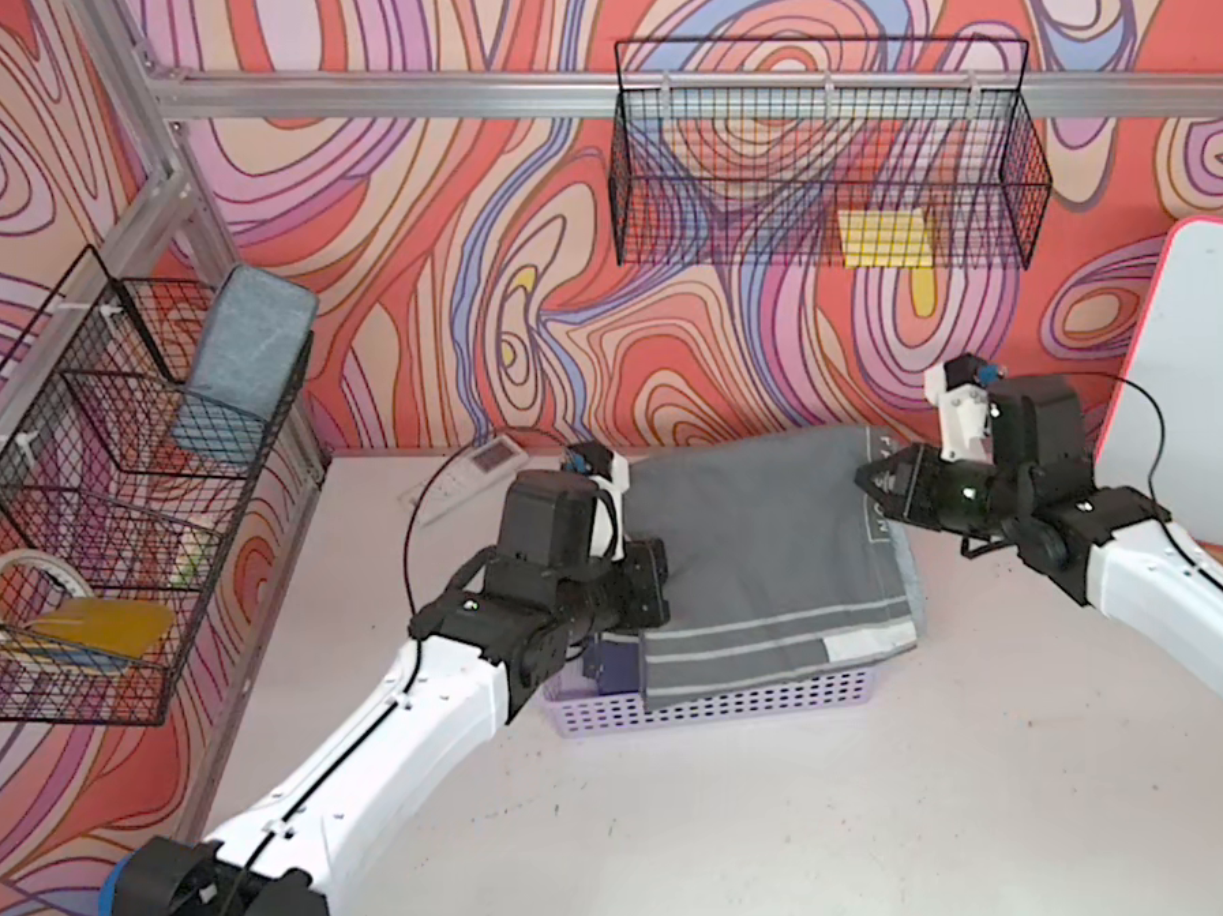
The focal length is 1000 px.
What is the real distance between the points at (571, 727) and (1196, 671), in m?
0.576
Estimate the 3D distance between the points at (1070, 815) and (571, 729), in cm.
47.9
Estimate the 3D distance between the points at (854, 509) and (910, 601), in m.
0.100
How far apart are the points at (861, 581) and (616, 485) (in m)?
0.259
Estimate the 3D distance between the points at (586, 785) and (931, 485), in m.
0.436
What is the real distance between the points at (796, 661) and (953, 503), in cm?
22.1
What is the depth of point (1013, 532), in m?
0.710
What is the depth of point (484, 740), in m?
0.590
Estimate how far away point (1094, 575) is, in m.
0.656
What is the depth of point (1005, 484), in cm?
76.1
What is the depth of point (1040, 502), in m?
0.714
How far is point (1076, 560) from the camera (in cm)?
66.9
